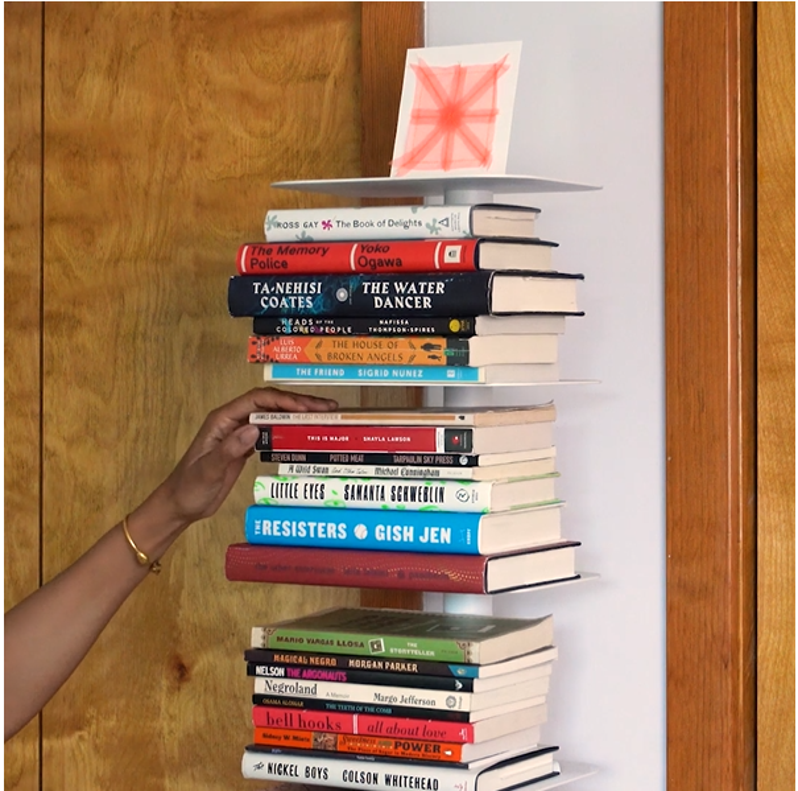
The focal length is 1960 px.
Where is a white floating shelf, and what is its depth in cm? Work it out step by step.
Position in the image: (424, 384)
Edge pixels: (268, 382), (600, 382)
Span in the image = 600 - 268 = 332 px
Actual span ≈ 27.4 cm
Depth = focal length · actual span / span in the image = 1960 · 27.4 / 332 = 161.8 cm
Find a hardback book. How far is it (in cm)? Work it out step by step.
Position in the image: (404, 293)
Edge pixels: (227, 296), (575, 293)
Span in the image = √((575 - 227)² + (296 - 293)²) = 348 px
Actual span ≈ 28.3 cm
Depth = focal length · actual span / span in the image = 1960 · 28.3 / 348 = 159.4 cm
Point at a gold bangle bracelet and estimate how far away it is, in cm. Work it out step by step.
Position in the image: (137, 552)
Edge pixels: (122, 520), (157, 573)
Span in the image = √((157 - 122)² + (573 - 520)²) = 64 px
Actual span ≈ 5.7 cm
Depth = focal length · actual span / span in the image = 1960 · 5.7 / 64 = 174.6 cm
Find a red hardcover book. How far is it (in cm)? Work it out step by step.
Position in the image: (401, 568)
Edge pixels: (224, 565), (575, 571)
Span in the image = √((575 - 224)² + (571 - 565)²) = 351 px
Actual span ≈ 28.4 cm
Depth = focal length · actual span / span in the image = 1960 · 28.4 / 351 = 158.6 cm
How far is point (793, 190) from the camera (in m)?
1.685
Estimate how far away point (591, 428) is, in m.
1.773
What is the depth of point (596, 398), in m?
1.771
